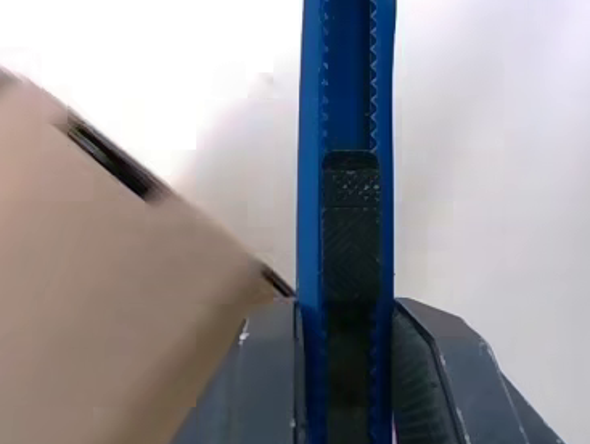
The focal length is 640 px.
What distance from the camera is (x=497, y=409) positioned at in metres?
0.065

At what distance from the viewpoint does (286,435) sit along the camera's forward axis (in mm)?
62

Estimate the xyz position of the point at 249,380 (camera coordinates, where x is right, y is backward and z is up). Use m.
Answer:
(-0.005, -0.069, -0.017)

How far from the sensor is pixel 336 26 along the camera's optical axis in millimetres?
103

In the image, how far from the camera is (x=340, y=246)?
0.091m

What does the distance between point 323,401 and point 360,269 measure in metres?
0.020

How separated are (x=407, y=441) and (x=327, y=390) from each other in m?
0.015

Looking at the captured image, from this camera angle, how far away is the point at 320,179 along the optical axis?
0.095 metres

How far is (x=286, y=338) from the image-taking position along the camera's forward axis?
3.11 inches

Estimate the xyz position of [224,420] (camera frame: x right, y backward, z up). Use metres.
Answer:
(-0.007, -0.064, -0.021)

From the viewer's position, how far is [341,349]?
0.291 feet

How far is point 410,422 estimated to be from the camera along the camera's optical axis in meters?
0.077

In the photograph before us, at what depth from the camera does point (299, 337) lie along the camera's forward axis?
8.2 cm

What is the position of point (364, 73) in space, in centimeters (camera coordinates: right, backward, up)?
(1.1, -10.1, 2.3)
